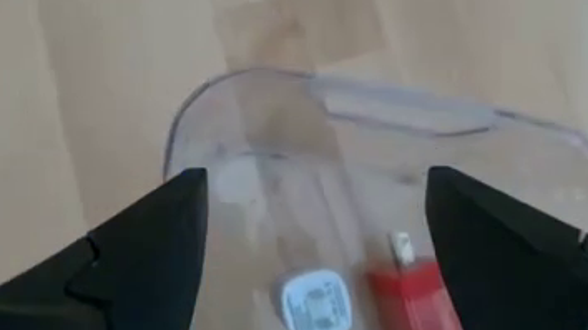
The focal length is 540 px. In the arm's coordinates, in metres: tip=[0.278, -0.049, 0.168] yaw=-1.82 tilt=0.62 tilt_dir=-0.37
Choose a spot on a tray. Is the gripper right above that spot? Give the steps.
Tray: pixel (525, 163)
Where the gripper would land: (264, 221)
Offset right in the picture ≈ 0.150 m
Offset up in the picture ≈ 0.033 m
Picture right, in the arm's axes = (cos(yaw), sin(yaw)) = (cos(-1.82), sin(-1.82)) = (-0.247, -0.969)
Picture up, in the arm's axes = (-sin(yaw), cos(yaw)) = (0.969, -0.247)
Move = offset right × picture right + offset up × picture up = 0.150 × (-0.247, -0.969) + 0.033 × (0.969, -0.247) = (-0.005, -0.154) m
Target = tip + move = (0.278, -0.049) + (-0.005, -0.154) = (0.273, -0.203) m
Length of the move = √((-0.005)² + (-0.154)²) = 0.154 m
Lined up (within 0.02 m)? 0.154 ≥ 0.02, so no
